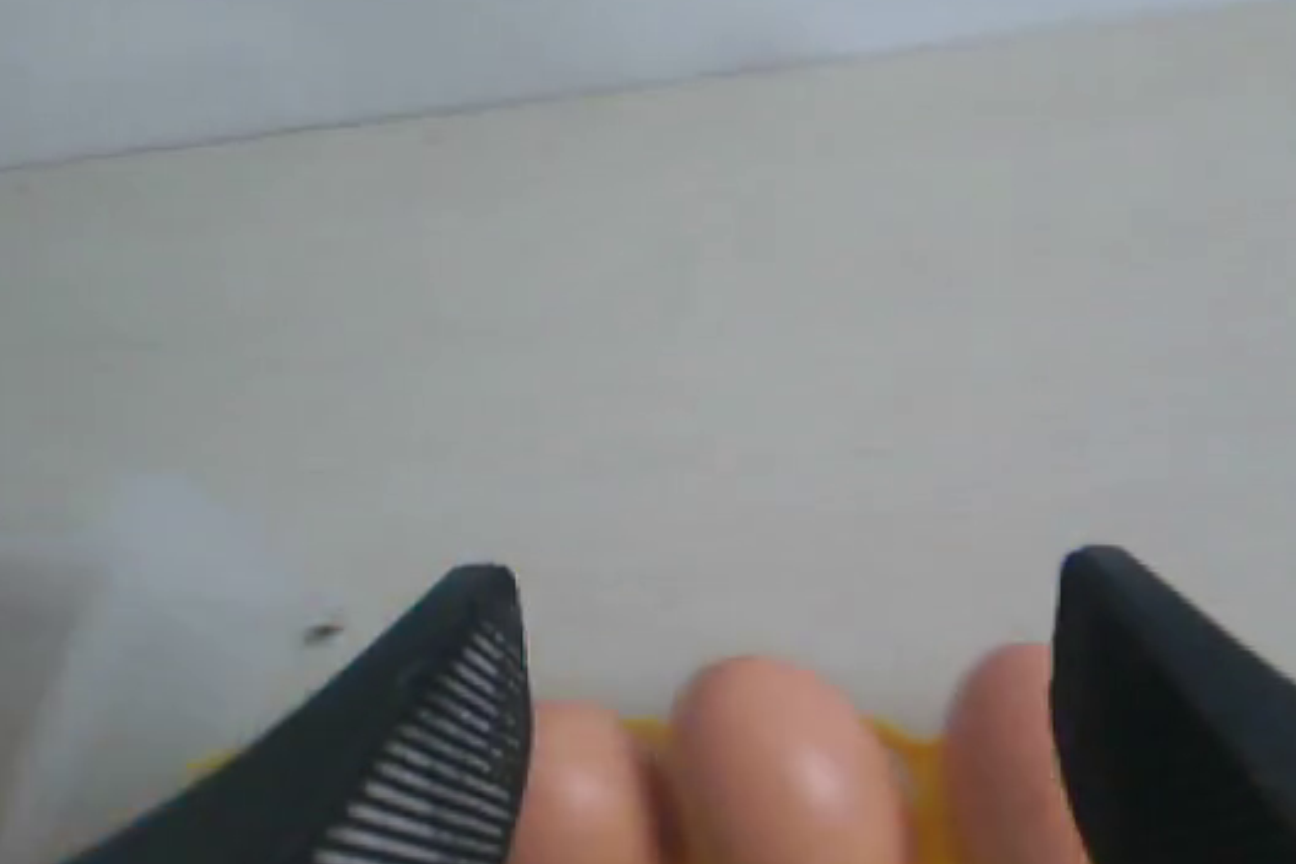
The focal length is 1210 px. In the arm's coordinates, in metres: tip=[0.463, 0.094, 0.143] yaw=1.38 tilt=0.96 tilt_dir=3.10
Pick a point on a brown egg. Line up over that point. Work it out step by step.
Brown egg: at (784, 779)
Going straight down, the gripper lands at: (892, 859)
Error right in the image ≈ -0.018 m
Error up in the image ≈ 0.012 m
Image right, in the arm's axes = (cos(yaw), sin(yaw)) = (cos(1.38), sin(1.38)) = (0.190, 0.982)
Image up, in the arm's axes = (-sin(yaw), cos(yaw)) = (-0.982, 0.190)
Move = error right · image right + error up · image up = -0.018 · (0.190, 0.982) + 0.012 · (-0.982, 0.190) = (-0.015, -0.015) m
Goal = tip + move = (0.463, 0.094) + (-0.015, -0.015) = (0.448, 0.079) m
Distance to move = √((-0.015)² + (-0.015)²) = 0.021 m
Lined up to begin with (within 0.02 m)? 0.021 ≥ 0.02, so no
